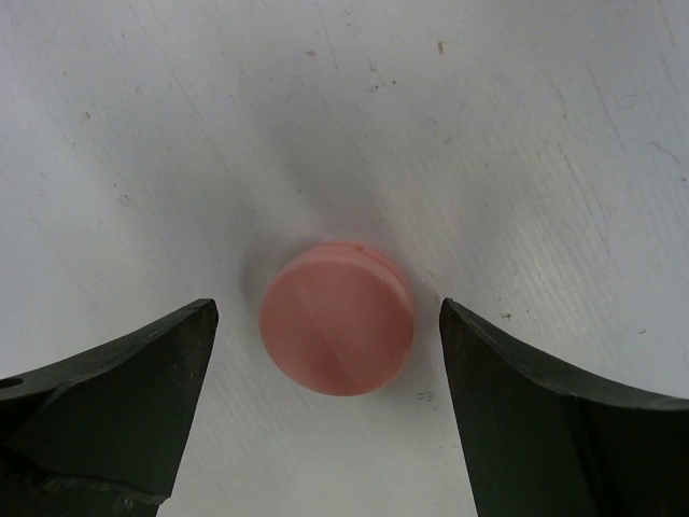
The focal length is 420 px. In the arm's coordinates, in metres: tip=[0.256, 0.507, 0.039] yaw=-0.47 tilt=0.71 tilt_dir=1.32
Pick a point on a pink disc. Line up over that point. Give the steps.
Pink disc: pixel (338, 307)
Spot straight below the gripper: (327, 311)
Offset right in the image ~ 0.005 m
Offset up in the image ~ 0.004 m
Image right, in the arm's axes = (cos(yaw), sin(yaw)) = (cos(-0.47), sin(-0.47)) = (0.892, -0.453)
Image up, in the arm's axes = (-sin(yaw), cos(yaw)) = (0.453, 0.892)
Move = offset right * image right + offset up * image up = 0.005 * (0.892, -0.453) + 0.004 * (0.453, 0.892) = (0.006, 0.001) m
Target = tip + move = (0.256, 0.507) + (0.006, 0.001) = (0.262, 0.508) m
Distance to move = sqrt(0.006**2 + 0.001**2) = 0.006 m
Lined up before moving (within 0.02 m)? 0.006 < 0.02, so yes
